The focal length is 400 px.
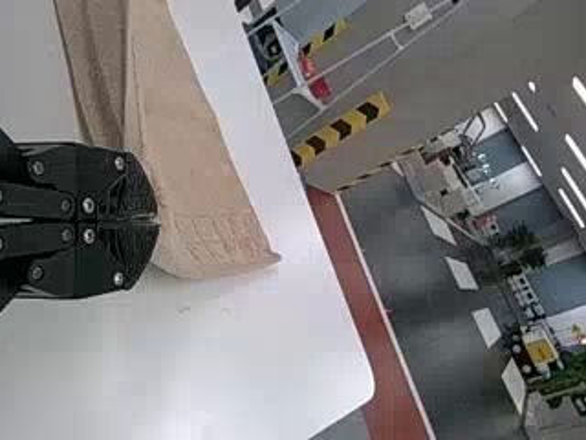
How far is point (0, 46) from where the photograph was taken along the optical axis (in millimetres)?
323

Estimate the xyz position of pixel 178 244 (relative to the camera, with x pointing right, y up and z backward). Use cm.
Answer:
(-10.4, -2.2, -36.2)

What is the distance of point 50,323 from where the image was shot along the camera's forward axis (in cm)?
26.0

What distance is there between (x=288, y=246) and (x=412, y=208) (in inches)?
230.12

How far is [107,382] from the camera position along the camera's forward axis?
0.27 metres

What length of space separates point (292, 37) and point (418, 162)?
211.56 inches

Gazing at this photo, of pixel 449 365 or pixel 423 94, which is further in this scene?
pixel 449 365

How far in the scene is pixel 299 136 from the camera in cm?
253.0

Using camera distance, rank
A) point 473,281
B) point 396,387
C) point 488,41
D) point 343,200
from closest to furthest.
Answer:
point 488,41 < point 396,387 < point 343,200 < point 473,281

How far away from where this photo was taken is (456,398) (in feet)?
11.82

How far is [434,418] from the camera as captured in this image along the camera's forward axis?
298.7 centimetres

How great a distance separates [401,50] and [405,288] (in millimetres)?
2435

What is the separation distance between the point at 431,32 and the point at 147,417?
7.783ft

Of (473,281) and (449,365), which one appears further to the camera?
(473,281)

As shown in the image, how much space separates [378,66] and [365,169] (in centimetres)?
92.8

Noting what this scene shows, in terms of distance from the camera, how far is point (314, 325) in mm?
504

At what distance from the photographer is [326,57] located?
2542mm

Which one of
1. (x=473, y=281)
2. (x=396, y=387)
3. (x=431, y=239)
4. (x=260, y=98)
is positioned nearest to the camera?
(x=260, y=98)

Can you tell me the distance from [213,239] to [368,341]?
246.2 cm

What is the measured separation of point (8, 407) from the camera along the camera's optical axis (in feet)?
0.73

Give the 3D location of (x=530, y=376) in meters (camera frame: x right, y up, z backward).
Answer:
(4.449, -2.940, -7.422)

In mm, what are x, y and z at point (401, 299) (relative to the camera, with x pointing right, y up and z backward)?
(1004, -734, -3667)

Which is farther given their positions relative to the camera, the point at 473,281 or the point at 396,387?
the point at 473,281
